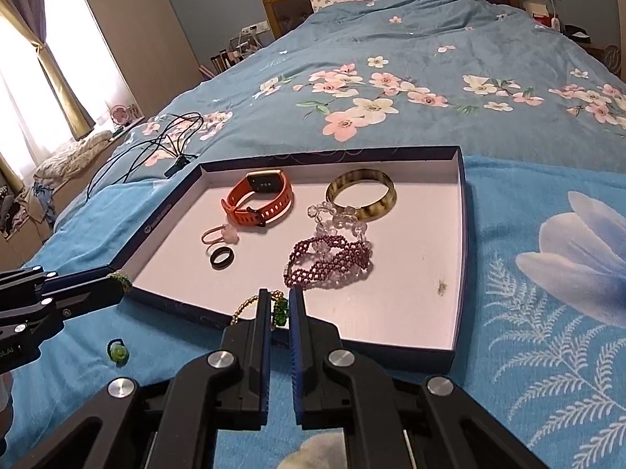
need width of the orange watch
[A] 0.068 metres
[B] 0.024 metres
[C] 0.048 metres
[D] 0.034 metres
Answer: [A] 0.068 metres
